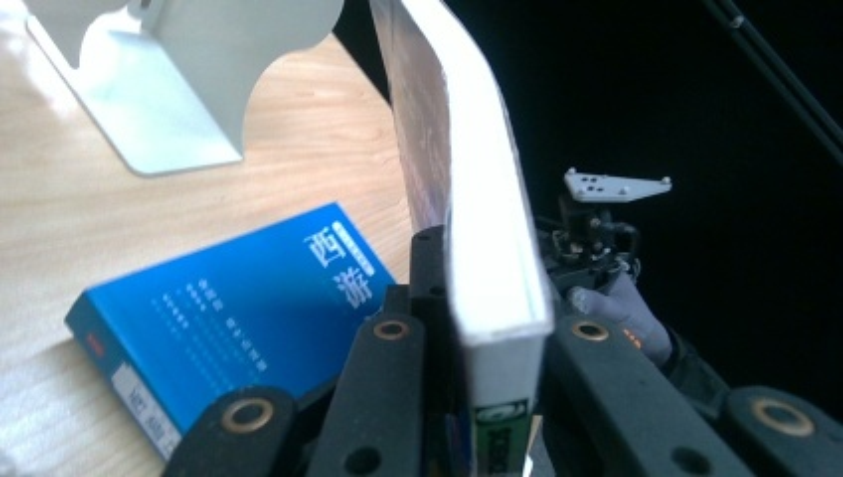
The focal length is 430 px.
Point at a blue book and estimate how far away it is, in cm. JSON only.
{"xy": [239, 307], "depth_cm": 22.6}
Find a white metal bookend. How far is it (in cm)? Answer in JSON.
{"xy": [187, 90], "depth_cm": 34.5}
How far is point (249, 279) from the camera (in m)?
0.24
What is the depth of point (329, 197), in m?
0.39
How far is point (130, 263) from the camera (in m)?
0.24
